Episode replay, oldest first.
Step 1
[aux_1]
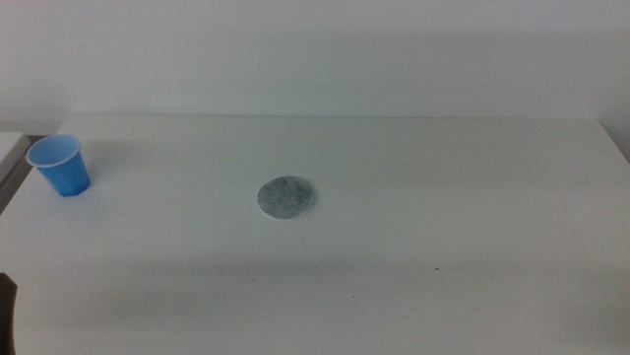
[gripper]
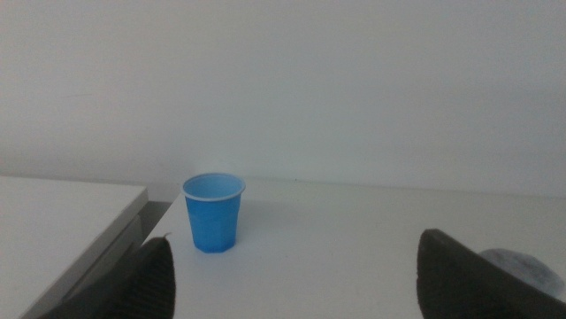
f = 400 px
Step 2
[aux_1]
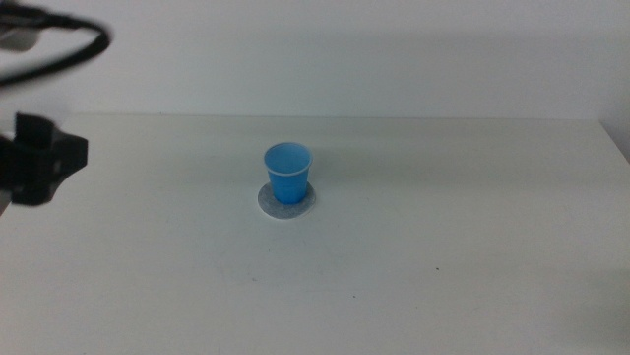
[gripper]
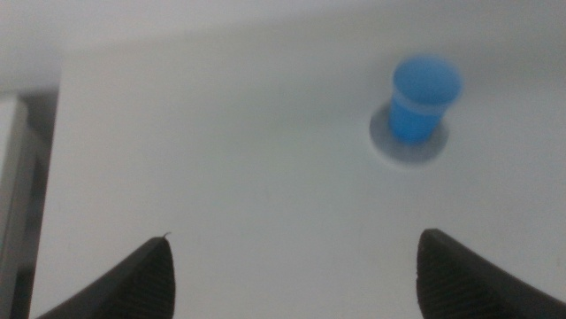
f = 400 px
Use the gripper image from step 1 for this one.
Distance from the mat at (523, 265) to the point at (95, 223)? 51.1 centimetres
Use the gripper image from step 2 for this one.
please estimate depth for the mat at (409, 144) 45.5 centimetres
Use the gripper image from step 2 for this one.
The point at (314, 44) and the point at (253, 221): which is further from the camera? the point at (314, 44)
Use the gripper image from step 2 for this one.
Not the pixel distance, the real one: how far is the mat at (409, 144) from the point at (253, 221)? 19.5 centimetres
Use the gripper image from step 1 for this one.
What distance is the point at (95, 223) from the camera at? 51.5 centimetres
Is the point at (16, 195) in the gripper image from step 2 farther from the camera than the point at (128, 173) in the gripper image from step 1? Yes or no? no
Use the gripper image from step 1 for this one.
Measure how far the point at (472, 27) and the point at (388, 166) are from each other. 23.1 centimetres
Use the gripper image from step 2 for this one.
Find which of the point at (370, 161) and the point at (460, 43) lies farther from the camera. the point at (460, 43)
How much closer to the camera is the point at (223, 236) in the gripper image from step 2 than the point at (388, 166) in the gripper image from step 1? 22.0 centimetres
